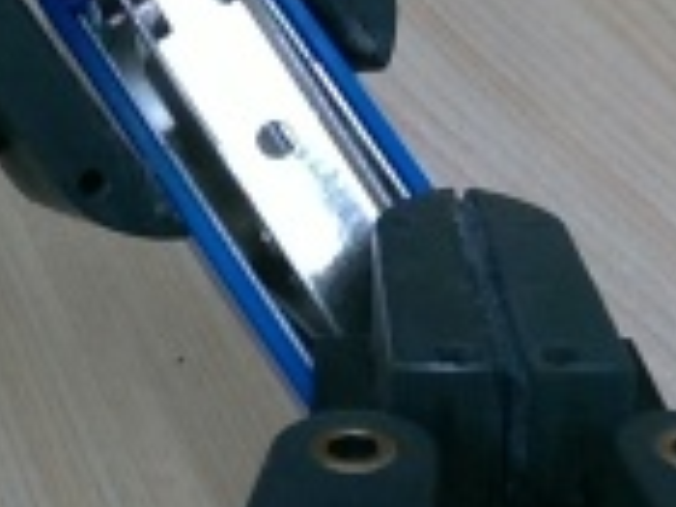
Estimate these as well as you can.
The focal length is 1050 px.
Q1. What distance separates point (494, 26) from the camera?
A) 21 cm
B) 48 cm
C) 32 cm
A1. A

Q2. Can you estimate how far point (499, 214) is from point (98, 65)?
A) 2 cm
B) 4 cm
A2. B

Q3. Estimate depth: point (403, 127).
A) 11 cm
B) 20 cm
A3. B

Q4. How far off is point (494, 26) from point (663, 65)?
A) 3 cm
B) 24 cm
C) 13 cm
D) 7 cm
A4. A

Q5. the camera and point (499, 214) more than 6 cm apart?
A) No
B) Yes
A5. B

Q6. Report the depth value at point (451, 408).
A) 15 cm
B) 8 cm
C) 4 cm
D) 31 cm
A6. B

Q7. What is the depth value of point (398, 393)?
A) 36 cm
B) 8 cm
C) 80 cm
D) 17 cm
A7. B

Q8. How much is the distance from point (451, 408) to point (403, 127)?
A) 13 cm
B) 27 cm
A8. A

